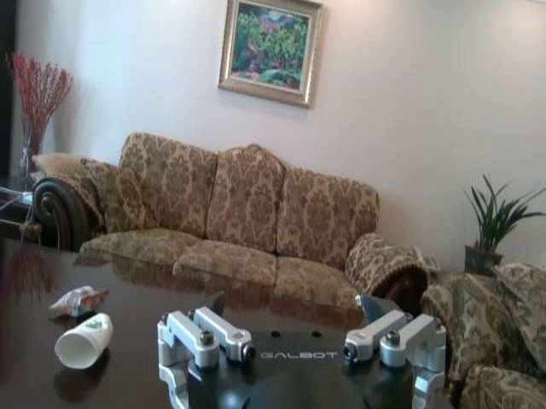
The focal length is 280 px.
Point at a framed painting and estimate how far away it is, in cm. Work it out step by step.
Pixel: (270, 50)
Edges: (224, 44), (317, 55)
Span in pixels = sqrt((317 - 224)^2 + (55 - 44)^2) = 94 px
Actual span ≈ 80.9 cm
Distance = focal length * actual span / span in pixels = 280 * 80.9 / 94 = 241.0 cm
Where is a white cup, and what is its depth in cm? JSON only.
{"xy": [82, 344], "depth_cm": 58.0}
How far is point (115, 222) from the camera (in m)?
1.699
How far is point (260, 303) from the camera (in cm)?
106.4
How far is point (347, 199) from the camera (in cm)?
213.7
